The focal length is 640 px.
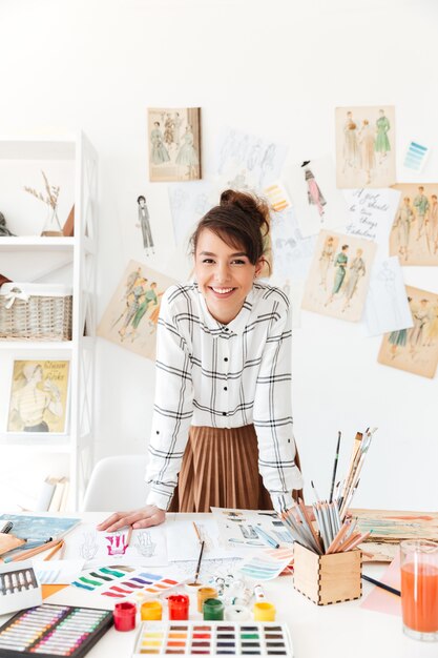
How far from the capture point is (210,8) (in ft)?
8.18

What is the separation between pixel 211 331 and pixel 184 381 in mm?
140

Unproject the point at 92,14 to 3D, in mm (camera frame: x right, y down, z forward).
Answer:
(-492, -1228, 2506)

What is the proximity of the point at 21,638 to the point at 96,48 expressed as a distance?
88.9 inches

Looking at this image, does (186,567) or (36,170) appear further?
(36,170)

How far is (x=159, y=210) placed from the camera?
2488 mm

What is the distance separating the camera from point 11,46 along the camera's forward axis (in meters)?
2.52

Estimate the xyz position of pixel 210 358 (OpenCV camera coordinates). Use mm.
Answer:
(-21, 74, 1581)

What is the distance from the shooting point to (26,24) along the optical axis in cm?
252

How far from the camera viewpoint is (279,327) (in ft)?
5.17

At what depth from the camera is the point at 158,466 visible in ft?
4.89

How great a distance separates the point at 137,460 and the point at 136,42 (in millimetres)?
1648

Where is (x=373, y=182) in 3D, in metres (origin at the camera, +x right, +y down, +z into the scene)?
(0.60, -0.57, 2.48)

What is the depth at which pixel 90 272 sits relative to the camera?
2.45 m

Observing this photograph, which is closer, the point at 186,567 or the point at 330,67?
the point at 186,567

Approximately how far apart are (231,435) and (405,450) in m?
1.12

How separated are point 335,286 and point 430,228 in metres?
0.43

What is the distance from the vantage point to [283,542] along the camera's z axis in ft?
4.04

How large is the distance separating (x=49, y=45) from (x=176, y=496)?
1.84 meters

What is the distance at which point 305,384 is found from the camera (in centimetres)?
248
